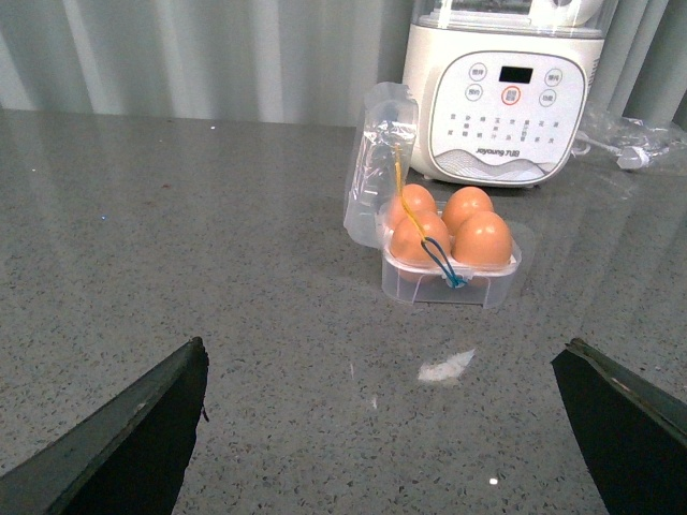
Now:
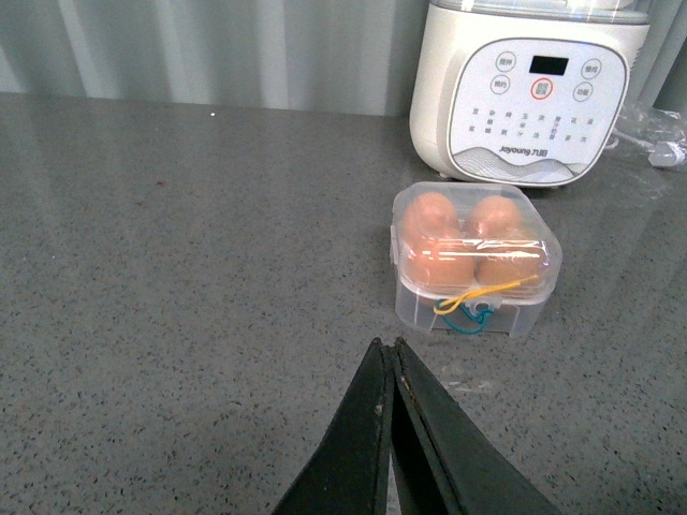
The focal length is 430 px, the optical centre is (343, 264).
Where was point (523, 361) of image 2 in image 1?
[495, 326]
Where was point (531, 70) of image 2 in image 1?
[501, 79]
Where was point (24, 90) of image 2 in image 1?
[34, 107]
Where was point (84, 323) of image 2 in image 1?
[103, 299]
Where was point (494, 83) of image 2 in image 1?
[468, 91]
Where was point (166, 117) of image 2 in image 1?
[169, 130]
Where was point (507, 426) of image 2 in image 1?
[478, 376]
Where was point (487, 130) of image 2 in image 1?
[464, 133]
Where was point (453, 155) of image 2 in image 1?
[434, 156]
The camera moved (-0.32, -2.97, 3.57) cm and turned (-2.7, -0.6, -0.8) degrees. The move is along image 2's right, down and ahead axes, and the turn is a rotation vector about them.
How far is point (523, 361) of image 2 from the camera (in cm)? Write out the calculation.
Match in image 1: (495, 326)
Lens distortion: small
Corrected for the turn = (495, 326) rotated by (2.7, 0.6, 0.8) degrees = (498, 308)
Parallax in y = 308 - 361 = -53 px
Pixels from centre = 308 - 264 = 44 px
Depth = (focal length * move down - pixels from centre * move ahead) / parallax = (430 * (-2.97) - 44 * 3.57) / (-53) = (-1277.1 - 157.08) / (-53) = -1434.18 / (-53) = 27.1 cm
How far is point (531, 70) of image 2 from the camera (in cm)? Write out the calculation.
Match in image 1: (501, 79)
Lens distortion: small
Corrected for the turn = (501, 79) rotated by (2.7, 0.6, 0.8) degrees = (512, 56)
Parallax in x = 512 - 531 = -19 px
Pixels from centre = 512 - 343 = 169 px
Depth = (focal length * move right - pixels from centre * move ahead) / parallax = (430 * (-0.32) - 169 * 3.57) / (-19) = (-137.6 - 603.33) / (-19) = -740.93 / (-19) = 39.0 cm
